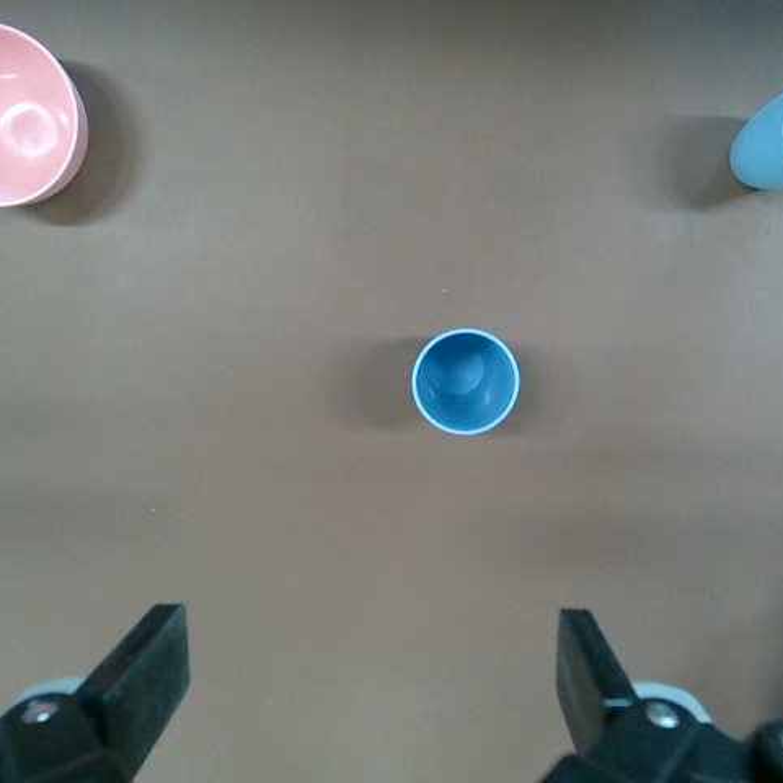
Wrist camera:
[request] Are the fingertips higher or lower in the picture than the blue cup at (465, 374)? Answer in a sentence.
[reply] The fingertips are lower in the picture.
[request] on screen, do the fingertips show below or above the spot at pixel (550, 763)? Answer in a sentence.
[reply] The fingertips appear above the spot at pixel (550, 763) in the 2D image.
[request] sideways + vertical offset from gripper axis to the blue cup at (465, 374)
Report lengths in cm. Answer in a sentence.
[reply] Move 5.5 cm right and 3.1 cm up to align with the blue cup at (465, 374).
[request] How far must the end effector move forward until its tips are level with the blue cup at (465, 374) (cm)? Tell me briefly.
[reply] Something like 40.4 cm.
